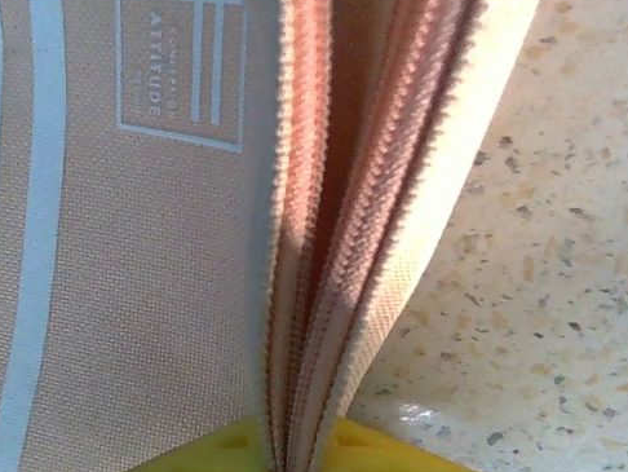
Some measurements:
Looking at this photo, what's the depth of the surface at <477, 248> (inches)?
Around 3.5 in.
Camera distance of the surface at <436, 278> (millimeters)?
That's 93 mm.
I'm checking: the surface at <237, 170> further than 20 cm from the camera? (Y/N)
N.
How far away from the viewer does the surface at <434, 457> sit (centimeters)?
Close to 7.3 cm.
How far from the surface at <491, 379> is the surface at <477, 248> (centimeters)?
It comes to 2.5 cm.
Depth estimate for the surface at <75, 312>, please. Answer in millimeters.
Roughly 114 mm from the viewpoint.
